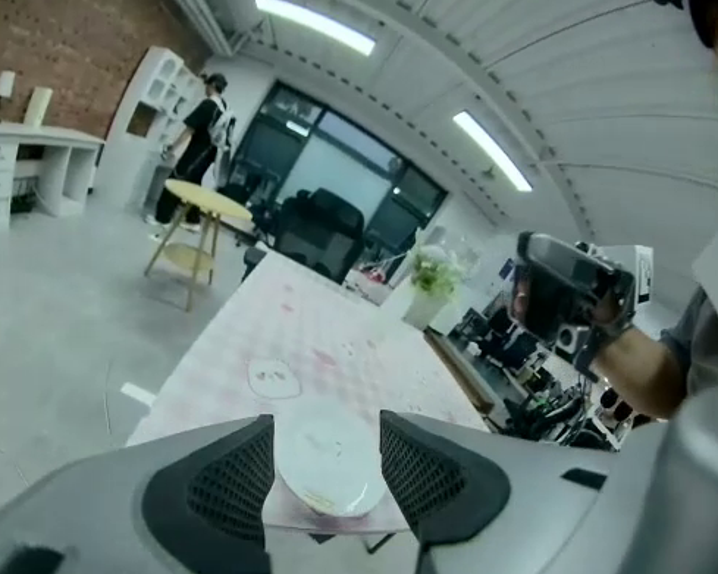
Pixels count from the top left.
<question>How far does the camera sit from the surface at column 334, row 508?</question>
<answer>~156 mm</answer>
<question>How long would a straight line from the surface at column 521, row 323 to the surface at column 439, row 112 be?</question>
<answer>~3312 mm</answer>
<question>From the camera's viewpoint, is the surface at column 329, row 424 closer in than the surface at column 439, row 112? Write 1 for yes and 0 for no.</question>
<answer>1</answer>
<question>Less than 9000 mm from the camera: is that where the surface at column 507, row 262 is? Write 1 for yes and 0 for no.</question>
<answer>1</answer>
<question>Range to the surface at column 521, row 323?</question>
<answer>~211 mm</answer>
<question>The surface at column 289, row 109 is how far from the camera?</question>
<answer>~2964 mm</answer>
